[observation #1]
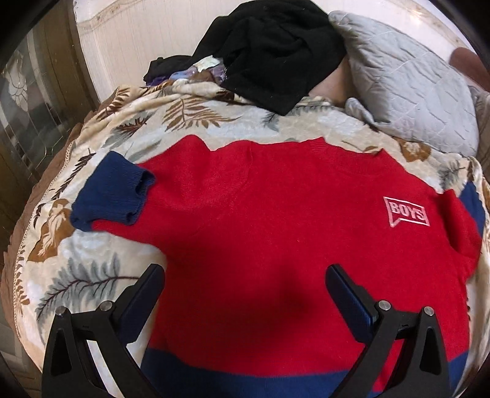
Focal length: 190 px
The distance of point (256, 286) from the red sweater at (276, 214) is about 7.4 centimetres.
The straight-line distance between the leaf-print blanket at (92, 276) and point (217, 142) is 25.4 centimetres.
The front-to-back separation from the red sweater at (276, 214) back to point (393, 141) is 8.8 centimetres.
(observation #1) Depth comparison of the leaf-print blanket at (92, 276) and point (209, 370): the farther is the leaf-print blanket at (92, 276).
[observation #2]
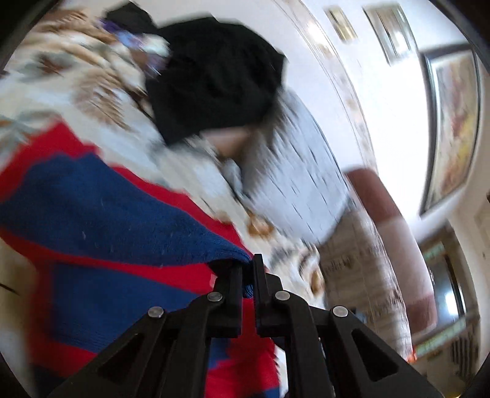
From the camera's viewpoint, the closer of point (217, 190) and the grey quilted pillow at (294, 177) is point (217, 190).
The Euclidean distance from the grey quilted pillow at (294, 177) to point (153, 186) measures 38.5 centimetres.
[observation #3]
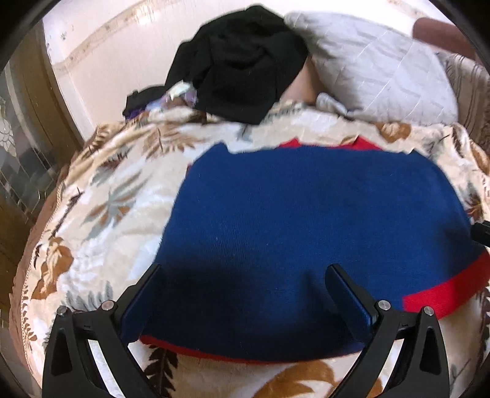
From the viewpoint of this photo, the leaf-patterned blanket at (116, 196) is 26.6 centimetres away.
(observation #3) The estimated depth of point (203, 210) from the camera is 17.6 centimetres.
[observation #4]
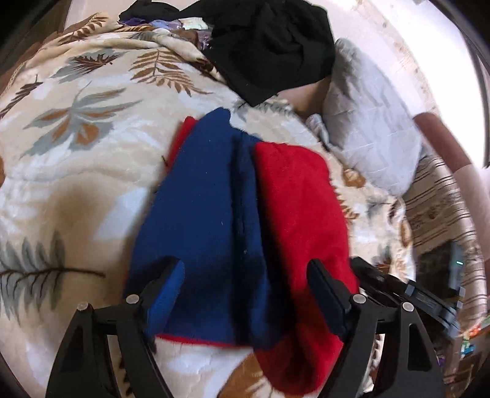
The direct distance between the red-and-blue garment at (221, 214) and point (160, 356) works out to 12.8 centimetres.
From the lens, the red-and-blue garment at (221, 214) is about 15.2 centimetres away.
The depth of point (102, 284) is 9.9 centimetres.
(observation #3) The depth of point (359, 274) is 11.8 centimetres.
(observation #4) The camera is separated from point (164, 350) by 10.4 centimetres.
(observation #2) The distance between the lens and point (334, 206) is 75.4 centimetres.
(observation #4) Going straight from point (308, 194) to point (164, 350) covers 18.5 centimetres.
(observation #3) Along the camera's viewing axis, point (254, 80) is 35.5 centimetres out.
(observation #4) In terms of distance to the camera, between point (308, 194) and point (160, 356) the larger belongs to point (308, 194).
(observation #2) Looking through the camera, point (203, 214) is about 34.0 centimetres away.
